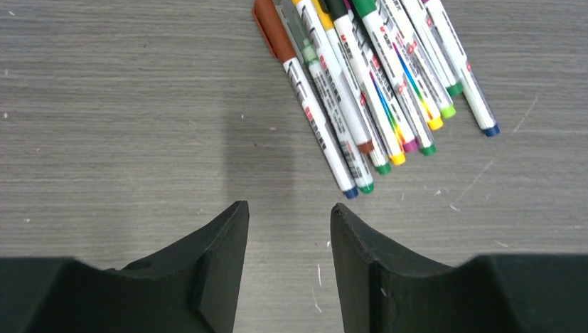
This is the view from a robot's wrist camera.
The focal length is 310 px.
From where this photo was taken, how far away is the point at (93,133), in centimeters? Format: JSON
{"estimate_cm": 20.1}
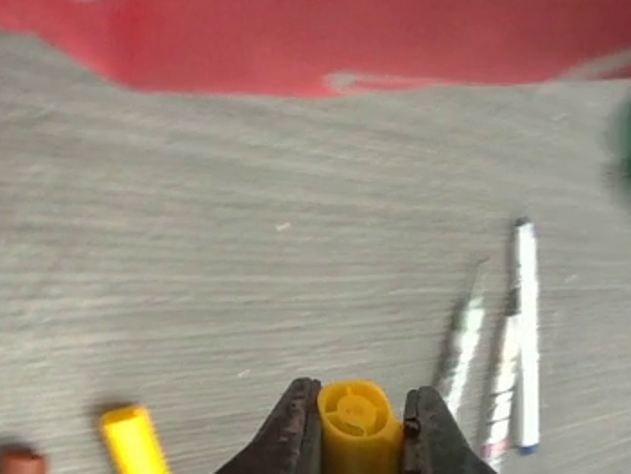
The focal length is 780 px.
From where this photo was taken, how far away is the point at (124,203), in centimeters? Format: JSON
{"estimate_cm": 23.2}
